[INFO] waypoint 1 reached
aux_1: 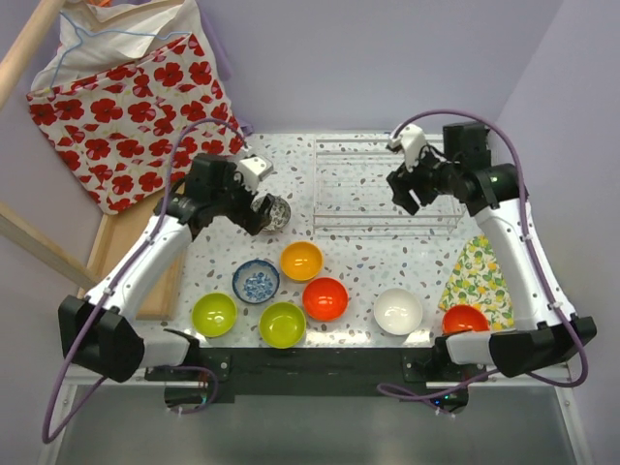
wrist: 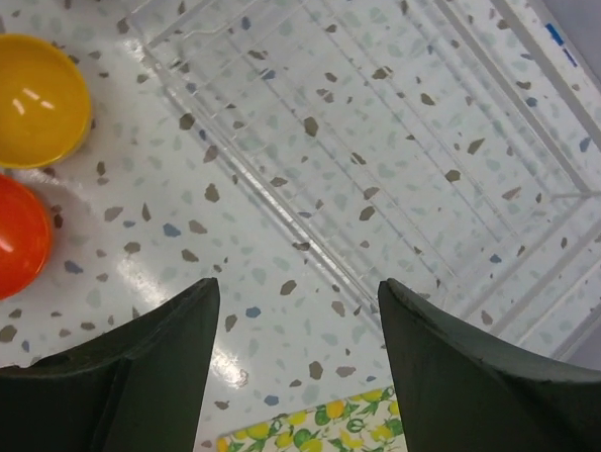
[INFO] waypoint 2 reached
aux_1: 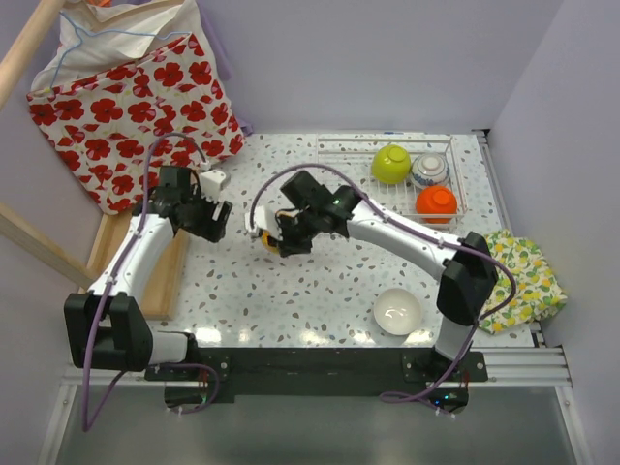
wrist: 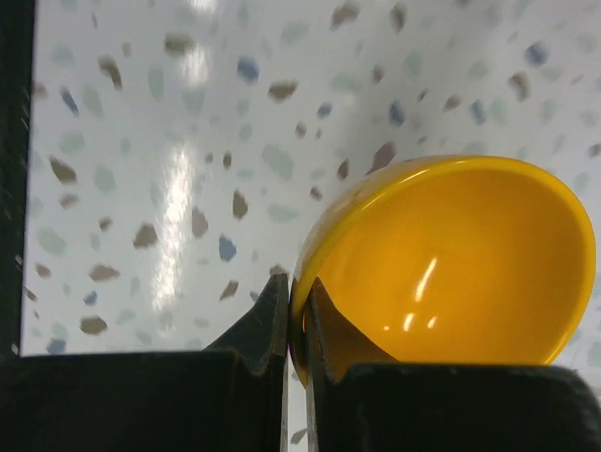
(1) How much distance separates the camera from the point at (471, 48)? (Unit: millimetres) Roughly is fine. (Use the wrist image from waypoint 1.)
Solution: It's roughly 463 mm from the lens.
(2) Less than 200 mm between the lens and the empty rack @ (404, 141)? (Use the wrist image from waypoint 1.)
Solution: No.
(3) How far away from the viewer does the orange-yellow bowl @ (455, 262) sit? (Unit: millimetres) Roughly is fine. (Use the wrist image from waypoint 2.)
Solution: Estimated at 171 mm.
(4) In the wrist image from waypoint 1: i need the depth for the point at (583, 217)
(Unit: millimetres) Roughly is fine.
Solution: Its depth is about 490 mm.
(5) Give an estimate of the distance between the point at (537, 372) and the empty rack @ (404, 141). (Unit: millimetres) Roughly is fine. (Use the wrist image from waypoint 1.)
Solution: roughly 413 mm
